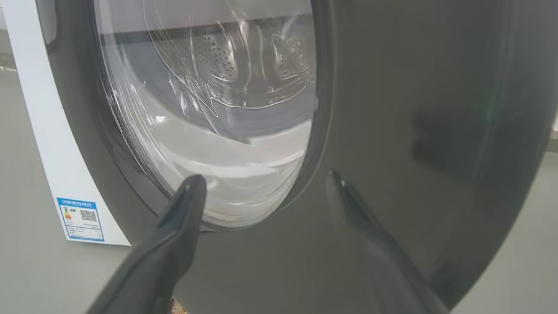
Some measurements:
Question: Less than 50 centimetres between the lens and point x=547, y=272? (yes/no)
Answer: No

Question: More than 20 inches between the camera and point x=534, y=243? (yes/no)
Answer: Yes

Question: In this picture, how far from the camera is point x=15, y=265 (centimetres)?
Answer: 53.4

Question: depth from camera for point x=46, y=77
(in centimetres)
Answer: 38.3

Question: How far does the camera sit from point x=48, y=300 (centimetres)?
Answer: 50.4

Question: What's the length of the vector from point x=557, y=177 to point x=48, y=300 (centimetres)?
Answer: 153.4

